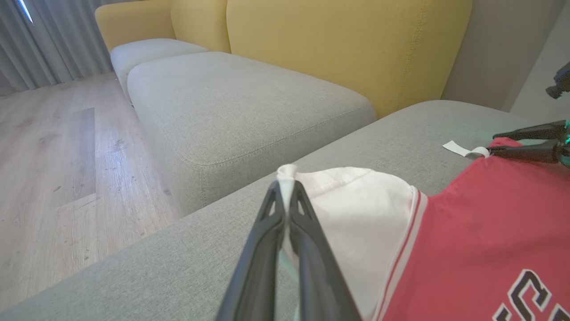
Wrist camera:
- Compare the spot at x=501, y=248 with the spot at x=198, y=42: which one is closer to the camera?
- the spot at x=501, y=248
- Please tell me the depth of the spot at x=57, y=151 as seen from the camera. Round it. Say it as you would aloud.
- one hundred ten centimetres
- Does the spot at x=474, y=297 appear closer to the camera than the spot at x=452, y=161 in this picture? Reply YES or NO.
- YES
